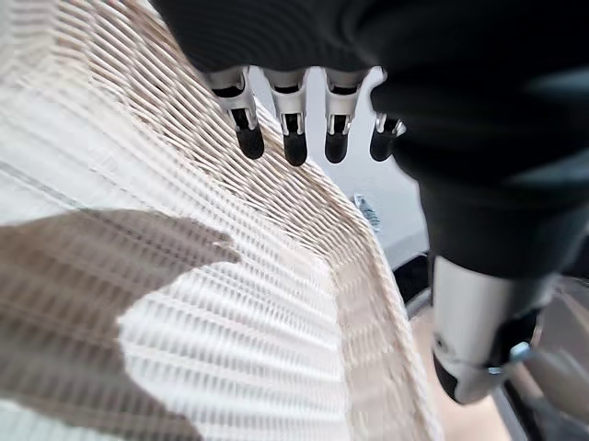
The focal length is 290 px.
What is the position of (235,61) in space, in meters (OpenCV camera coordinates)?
(-0.017, -0.045, 0.074)

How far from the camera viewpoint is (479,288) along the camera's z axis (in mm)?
64

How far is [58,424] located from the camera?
0.10m

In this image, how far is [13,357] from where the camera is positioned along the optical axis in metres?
0.10

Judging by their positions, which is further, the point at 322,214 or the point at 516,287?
the point at 322,214

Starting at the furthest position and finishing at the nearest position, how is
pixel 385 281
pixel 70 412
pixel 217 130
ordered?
pixel 385 281
pixel 217 130
pixel 70 412

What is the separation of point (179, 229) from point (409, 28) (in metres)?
0.18

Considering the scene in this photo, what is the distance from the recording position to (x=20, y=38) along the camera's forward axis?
0.476ft

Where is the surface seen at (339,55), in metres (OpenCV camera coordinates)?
(0.009, -0.042, 0.066)

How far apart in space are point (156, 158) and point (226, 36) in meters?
0.17

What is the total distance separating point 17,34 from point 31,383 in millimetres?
167

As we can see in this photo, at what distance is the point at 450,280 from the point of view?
67mm

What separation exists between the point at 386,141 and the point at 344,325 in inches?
7.37

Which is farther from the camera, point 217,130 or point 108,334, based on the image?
point 217,130

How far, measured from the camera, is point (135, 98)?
0.663 feet

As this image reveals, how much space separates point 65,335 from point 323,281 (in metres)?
0.22

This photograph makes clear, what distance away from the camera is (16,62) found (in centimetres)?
14.8

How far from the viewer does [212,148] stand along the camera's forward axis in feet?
0.77

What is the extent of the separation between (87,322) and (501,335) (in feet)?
0.49

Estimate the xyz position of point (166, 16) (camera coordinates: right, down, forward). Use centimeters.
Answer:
(-3.1, -5.1, 6.6)

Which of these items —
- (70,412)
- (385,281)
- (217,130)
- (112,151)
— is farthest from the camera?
(385,281)

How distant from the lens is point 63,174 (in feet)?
0.48

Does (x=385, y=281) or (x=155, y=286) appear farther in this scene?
(x=385, y=281)
